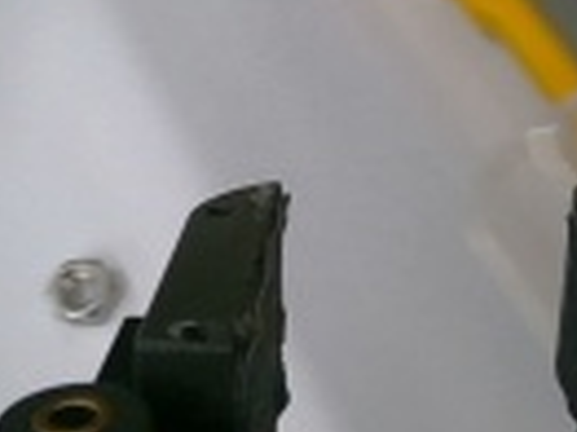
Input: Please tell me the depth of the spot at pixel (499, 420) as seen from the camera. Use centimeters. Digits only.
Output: 30.7
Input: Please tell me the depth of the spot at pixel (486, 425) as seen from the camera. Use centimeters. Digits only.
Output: 30.8
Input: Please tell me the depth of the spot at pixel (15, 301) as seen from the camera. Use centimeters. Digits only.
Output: 34.6
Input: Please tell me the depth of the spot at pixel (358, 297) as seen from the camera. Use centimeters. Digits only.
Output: 32.9
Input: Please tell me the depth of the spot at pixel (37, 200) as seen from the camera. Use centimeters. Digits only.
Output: 35.9
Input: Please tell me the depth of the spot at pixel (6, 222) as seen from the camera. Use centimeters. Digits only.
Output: 35.7
